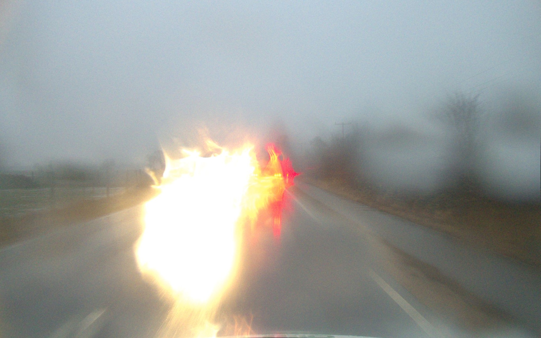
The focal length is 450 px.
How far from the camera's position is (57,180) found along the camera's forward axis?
2057cm

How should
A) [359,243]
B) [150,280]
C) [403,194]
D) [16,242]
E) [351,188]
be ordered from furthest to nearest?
[351,188] → [403,194] → [16,242] → [359,243] → [150,280]

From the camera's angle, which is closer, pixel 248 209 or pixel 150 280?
pixel 150 280

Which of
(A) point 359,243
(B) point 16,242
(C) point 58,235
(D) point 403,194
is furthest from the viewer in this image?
(D) point 403,194

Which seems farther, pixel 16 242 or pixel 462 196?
pixel 462 196

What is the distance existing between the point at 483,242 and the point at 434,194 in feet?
26.9

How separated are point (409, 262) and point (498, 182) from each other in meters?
7.44

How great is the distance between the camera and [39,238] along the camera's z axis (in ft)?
36.5

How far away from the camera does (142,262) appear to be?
7.25m

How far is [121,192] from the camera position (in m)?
30.2

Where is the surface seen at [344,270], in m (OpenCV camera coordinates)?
(1.06, 1.51, 6.88)

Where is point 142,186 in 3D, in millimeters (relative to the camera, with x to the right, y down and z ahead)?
(-10363, 1521, 35580)

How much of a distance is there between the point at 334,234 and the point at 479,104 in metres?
17.9

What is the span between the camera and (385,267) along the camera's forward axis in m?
7.57

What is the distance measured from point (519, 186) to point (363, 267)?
8.17 m

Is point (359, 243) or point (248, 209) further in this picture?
point (248, 209)

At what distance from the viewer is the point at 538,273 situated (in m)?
7.54

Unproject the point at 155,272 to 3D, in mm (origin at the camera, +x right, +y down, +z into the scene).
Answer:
(-1786, 1516, 6825)

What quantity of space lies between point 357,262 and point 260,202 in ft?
44.6

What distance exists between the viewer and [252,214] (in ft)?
69.1

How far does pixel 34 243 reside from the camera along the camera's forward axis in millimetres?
9998

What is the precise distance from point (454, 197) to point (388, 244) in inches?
284

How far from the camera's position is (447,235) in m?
12.4
